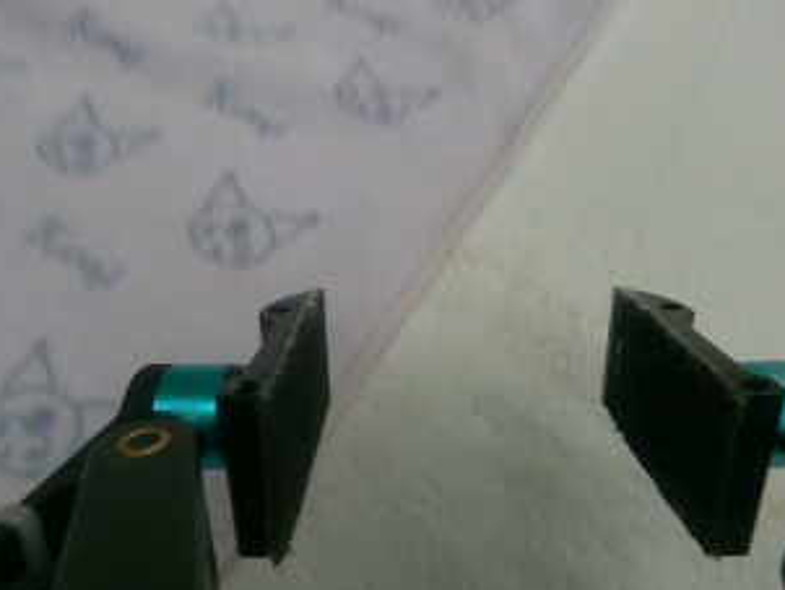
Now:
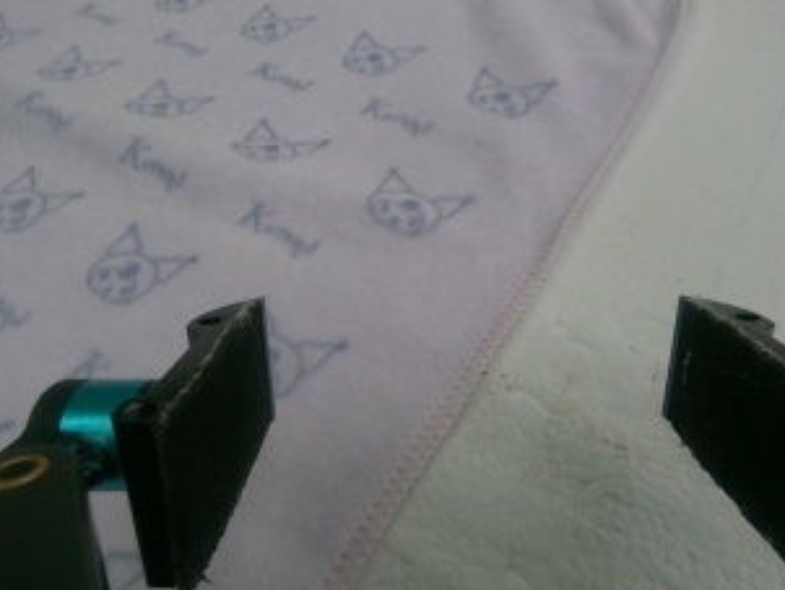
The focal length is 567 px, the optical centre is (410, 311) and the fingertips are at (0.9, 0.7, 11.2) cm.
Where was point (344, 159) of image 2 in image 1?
[311, 48]
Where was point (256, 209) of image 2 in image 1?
[220, 90]
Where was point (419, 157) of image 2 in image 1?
[386, 50]
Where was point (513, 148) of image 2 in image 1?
[477, 49]
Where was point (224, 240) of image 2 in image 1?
[186, 114]
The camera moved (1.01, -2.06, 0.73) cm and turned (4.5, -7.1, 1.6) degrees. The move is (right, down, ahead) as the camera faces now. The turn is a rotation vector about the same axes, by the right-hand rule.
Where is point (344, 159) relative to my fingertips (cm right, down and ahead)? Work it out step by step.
Same point in image 1: (311, 48)
Lens distortion: small
Corrected for the turn = (311, 48) rotated by (-4.5, 7.1, -1.6) degrees = (378, 105)
Parallax in y = 105 - 159 = -54 px
Pixels from centre = 105 - 311 = -206 px
Depth = (focal length * move down - pixels from centre * move ahead) / parallax = (567 * (-2.06) - (-206) * 0.73) / (-54) = (-1168.02 - (-150.38)) / (-54) = -1017.64 / (-54) = 18.8 cm
Right of the camera = (x - centre x) * depth / focal length = (344 - 410) * 18.8 / 567 = -2.2 cm
Down from the camera = (y - centre y) * depth / focal length = (159 - 311) * 18.8 / 567 = -5.0 cm
Offset = (right, down, depth) - fingertips = (-2.2, -5.0, 18.8) - (0.9, 0.7, 11.2) = (-3.1, -5.7, 7.6) cm
If I closed now, would that point be between the fingertips? no
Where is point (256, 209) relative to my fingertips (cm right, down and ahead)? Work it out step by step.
Same point in image 1: (220, 90)
Lens distortion: small
Corrected for the turn = (220, 90) rotated by (-4.5, 7.1, -1.6) degrees = (294, 150)
Parallax in y = 150 - 209 = -59 px
Pixels from centre = 150 - 311 = -161 px
Depth = (focal length * move down - pixels from centre * move ahead) / parallax = (567 * (-2.06) - (-161) * 0.73) / (-59) = (-1168.02 - (-117.53)) / (-59) = -1050.49 / (-59) = 17.8 cm
Right of the camera = (x - centre x) * depth / focal length = (256 - 410) * 17.8 / 567 = -4.8 cm
Down from the camera = (y - centre y) * depth / focal length = (209 - 311) * 17.8 / 567 = -3.2 cm
Offset = (right, down, depth) - fingertips = (-4.8, -3.2, 17.8) - (0.9, 0.7, 11.2) = (-5.7, -3.9, 6.6) cm
If I closed now, would that point be between the fingertips? no
